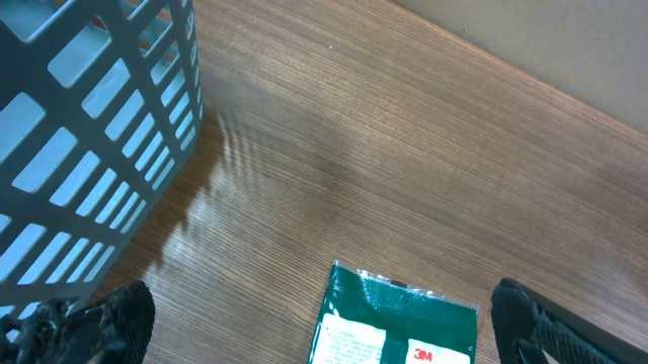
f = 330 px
Operator: Which gripper-frame move puts the fingers right at the grey plastic lattice basket at (102, 105)? Answer in a sentence.
Robot: Using the gripper's own axes, the move from the fingertips to the grey plastic lattice basket at (102, 105) is 99 millimetres to the left, 39 millimetres up and 75 millimetres forward.
